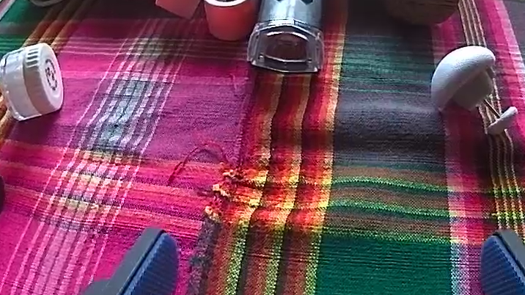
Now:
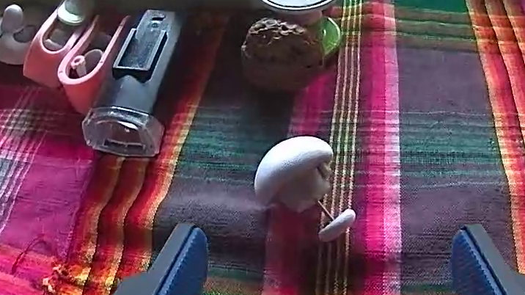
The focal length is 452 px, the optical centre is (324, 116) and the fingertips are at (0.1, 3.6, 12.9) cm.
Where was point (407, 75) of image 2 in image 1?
[516, 20]
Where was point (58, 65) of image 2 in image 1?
out of view
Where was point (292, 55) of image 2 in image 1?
out of view
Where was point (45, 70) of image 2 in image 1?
out of view
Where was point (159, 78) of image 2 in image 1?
[319, 3]
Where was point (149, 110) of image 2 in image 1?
[317, 27]
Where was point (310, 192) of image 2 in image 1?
[482, 92]
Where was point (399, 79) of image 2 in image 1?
[511, 23]
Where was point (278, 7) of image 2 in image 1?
out of view
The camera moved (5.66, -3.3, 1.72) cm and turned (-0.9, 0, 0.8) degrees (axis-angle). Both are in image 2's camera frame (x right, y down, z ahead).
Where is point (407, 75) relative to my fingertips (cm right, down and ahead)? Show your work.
Same point in image 1: (516, 20)
Lens distortion: too large to triangulate
Estimated depth: about 17.7 cm
Right of the camera = (x - centre x) * depth / focal length = (407 - 324) * 17.7 / 452 = 3.3 cm
Down from the camera = (y - centre y) * depth / focal length = (75 - 116) * 17.7 / 452 = -1.6 cm
From the fingertips = (right, down, depth) - fingertips = (3.3, -1.6, 17.7) - (0.1, 3.6, 12.9) = (3.2, -5.2, 4.8) cm
Between the fingers? no
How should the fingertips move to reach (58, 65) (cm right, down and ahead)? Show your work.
Same point in image 1: out of view, so can't triangulate
Estimated depth: about 16.4 cm
Right of the camera: about -11.1 cm
Down from the camera: about -2.1 cm
From the fingertips = (right, down, depth) - fingertips = (-11.1, -2.1, 16.4) - (0.1, 3.6, 12.9) = (-11.2, -5.7, 3.5) cm
Between the fingers? no
